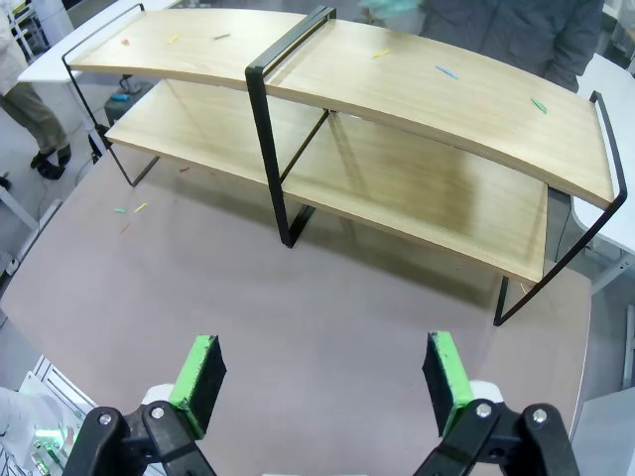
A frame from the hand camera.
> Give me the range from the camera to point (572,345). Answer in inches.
20 inches.
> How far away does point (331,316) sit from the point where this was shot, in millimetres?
581 millimetres.
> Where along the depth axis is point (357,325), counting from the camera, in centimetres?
57 centimetres.
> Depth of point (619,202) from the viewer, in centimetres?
26 centimetres.
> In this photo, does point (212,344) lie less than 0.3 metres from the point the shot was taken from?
Yes.
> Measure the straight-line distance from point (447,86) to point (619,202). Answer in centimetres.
22 centimetres.
